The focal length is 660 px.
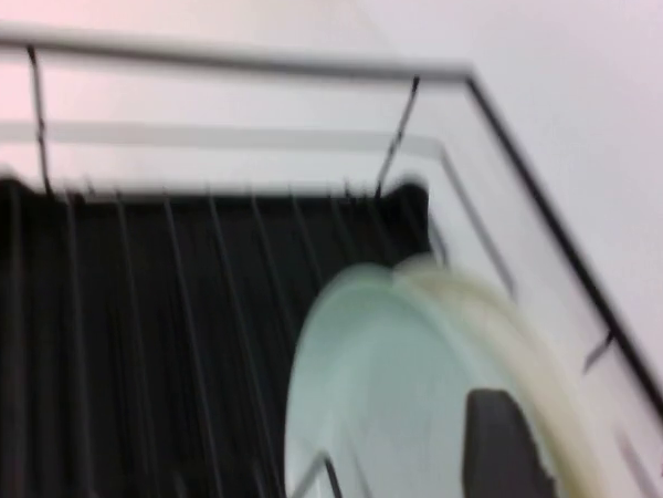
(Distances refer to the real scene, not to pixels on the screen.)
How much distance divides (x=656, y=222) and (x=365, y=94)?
0.24 metres

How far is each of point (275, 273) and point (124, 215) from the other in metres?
0.10

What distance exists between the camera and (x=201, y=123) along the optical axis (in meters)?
0.47

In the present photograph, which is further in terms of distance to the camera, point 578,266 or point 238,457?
point 578,266

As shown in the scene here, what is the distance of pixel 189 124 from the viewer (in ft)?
1.52

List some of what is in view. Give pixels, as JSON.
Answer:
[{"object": "mint plate", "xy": [371, 397]}, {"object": "cream plate", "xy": [516, 343]}]

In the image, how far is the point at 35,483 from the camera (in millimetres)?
299

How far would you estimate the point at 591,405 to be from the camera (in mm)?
426

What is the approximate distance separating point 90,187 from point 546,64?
1.187 ft

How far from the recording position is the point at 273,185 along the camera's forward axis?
0.46 meters

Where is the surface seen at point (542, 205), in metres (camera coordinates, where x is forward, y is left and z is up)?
(0.526, -0.166, 0.034)

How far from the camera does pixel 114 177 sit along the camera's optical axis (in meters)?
0.42

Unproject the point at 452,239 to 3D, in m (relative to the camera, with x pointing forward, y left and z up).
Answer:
(0.475, -0.087, 0.007)

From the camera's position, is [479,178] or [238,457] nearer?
[238,457]

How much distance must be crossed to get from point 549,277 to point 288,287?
7.91 inches

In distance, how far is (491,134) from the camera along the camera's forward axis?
560 mm

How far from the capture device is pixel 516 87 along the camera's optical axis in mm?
567

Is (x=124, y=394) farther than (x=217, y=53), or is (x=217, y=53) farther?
(x=217, y=53)
